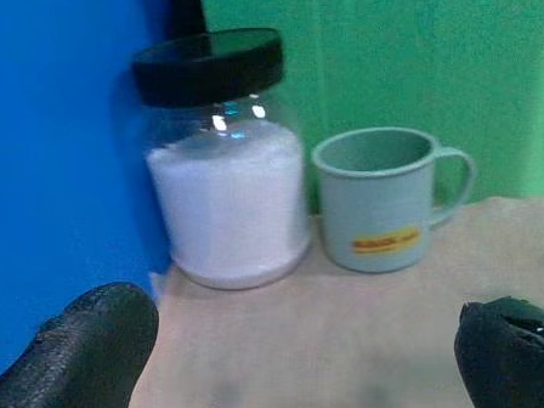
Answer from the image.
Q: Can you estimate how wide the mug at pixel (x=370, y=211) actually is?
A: 10.4 cm
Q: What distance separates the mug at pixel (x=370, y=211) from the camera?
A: 32.7 cm
